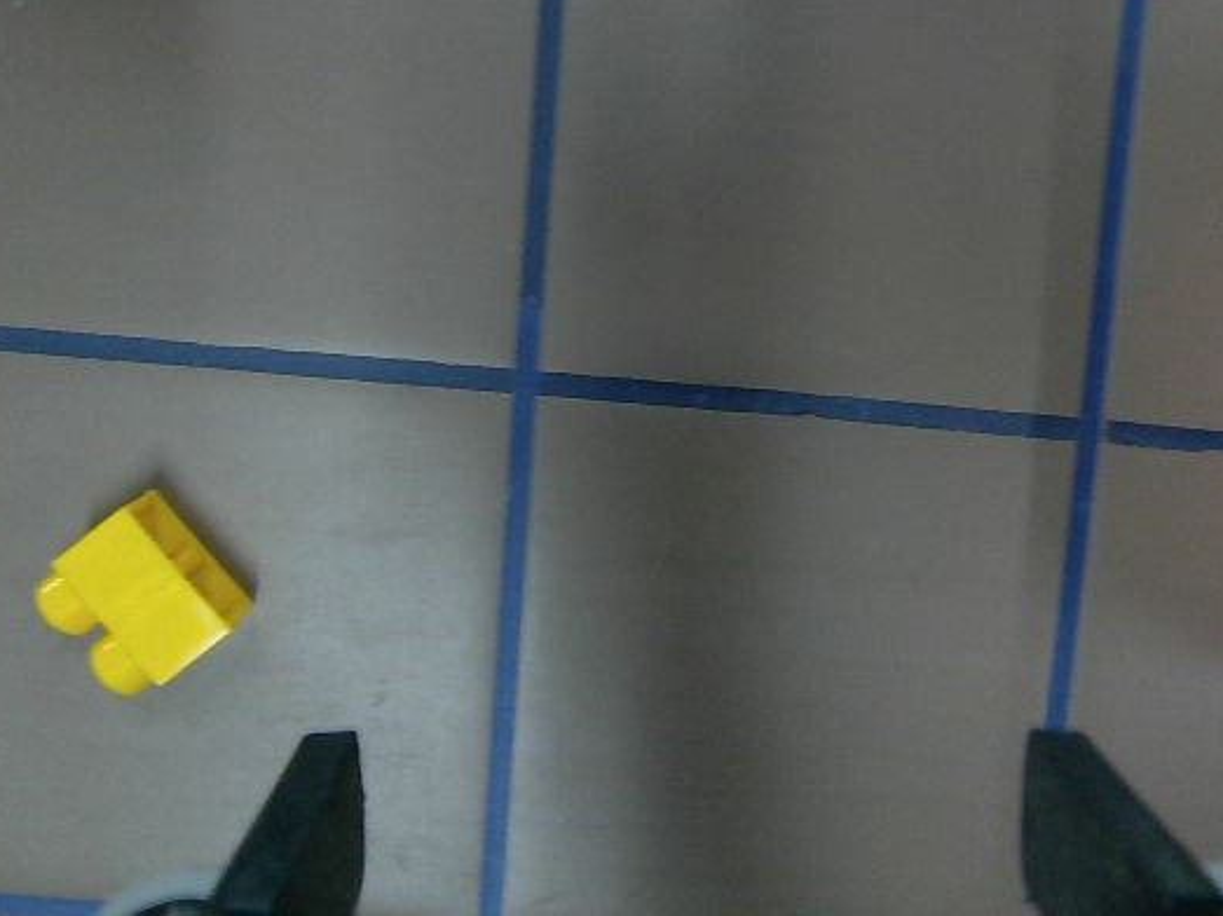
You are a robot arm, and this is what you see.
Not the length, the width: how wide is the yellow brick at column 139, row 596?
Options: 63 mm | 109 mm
63 mm
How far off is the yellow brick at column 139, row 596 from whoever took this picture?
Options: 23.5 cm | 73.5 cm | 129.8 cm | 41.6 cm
41.6 cm
